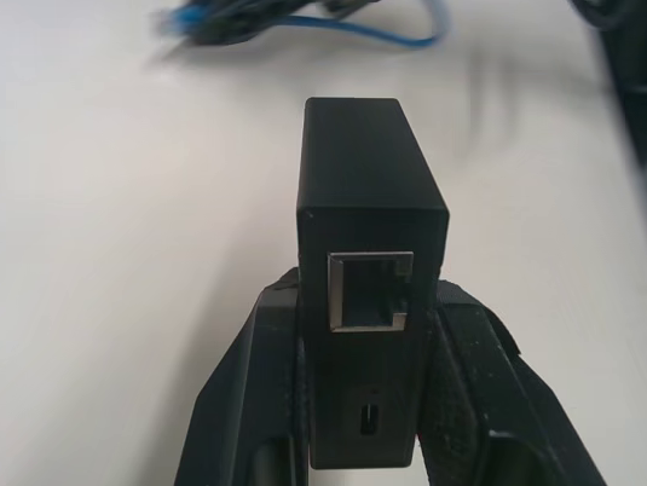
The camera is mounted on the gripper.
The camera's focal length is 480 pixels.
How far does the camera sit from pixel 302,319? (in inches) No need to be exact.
About 3in from the camera.

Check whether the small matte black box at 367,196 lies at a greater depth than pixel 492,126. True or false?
false

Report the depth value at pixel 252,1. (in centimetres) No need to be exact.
Around 22cm.

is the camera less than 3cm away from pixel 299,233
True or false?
false

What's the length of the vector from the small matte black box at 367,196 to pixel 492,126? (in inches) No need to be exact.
The distance is about 10in.

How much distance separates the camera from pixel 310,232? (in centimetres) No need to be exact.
7cm, roughly.

